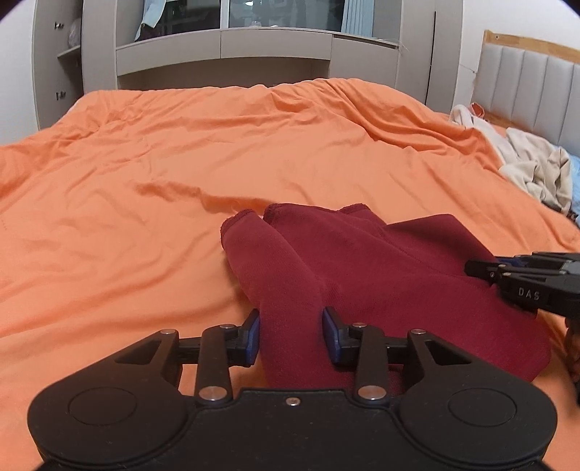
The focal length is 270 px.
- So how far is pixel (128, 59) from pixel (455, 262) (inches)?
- 75 inches
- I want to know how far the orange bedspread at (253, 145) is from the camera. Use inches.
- 22 inches
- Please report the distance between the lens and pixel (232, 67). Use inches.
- 56 inches
